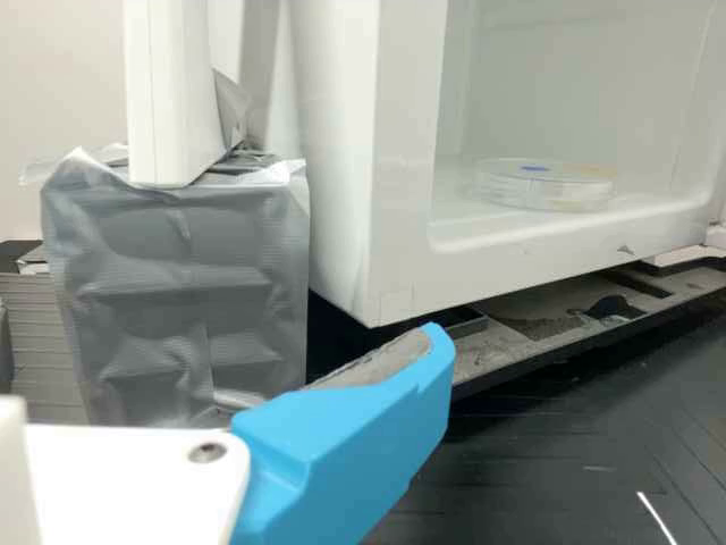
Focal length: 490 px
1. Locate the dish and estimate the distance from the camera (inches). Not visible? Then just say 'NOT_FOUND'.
(542,185), 12 in
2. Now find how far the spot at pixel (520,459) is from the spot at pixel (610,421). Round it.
2 in
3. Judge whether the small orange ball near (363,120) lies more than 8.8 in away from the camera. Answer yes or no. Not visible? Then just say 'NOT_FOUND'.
NOT_FOUND
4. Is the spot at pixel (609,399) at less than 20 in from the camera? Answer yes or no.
yes
